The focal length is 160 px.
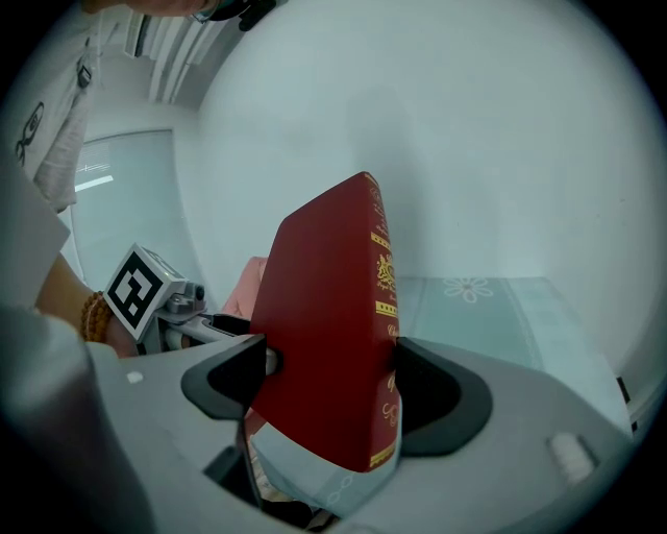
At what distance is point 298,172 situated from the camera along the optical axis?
25.47 inches

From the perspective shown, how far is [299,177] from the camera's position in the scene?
0.655m

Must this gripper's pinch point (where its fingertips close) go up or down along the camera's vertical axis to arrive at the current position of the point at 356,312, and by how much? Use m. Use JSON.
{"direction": "up", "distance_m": 0.021}

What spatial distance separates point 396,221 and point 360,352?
507mm

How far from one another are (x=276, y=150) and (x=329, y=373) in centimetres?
90.2

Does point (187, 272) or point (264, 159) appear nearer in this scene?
point (264, 159)

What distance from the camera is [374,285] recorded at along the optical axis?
100 millimetres

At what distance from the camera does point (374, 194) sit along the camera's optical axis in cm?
13.8

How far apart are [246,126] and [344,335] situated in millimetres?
1211

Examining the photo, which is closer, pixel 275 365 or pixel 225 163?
pixel 275 365

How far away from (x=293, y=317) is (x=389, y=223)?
0.498 metres

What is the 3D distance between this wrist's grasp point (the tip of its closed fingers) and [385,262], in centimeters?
7.0

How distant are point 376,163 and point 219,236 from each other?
60.60 inches

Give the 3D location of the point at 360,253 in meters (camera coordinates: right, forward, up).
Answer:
(0.020, 0.113, 0.006)

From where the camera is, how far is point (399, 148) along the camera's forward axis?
0.410m

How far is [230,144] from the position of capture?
85.6cm

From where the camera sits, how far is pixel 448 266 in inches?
17.87

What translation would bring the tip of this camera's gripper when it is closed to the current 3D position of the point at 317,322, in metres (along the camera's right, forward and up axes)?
(-0.004, 0.004, 0.009)

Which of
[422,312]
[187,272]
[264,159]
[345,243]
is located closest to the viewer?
[345,243]

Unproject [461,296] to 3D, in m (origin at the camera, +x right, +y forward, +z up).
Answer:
(0.363, 0.365, -0.095)

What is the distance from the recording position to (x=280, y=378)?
0.351 feet

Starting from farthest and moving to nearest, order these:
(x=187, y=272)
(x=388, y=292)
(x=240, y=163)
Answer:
(x=187, y=272) → (x=240, y=163) → (x=388, y=292)

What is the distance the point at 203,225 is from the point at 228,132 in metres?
0.978

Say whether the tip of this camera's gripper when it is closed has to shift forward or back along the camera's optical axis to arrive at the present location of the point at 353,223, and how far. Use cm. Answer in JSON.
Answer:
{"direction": "forward", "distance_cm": 2.2}

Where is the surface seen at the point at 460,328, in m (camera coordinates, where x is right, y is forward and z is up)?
(0.290, 0.283, -0.148)

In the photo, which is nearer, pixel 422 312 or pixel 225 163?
pixel 422 312

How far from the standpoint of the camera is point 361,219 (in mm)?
126
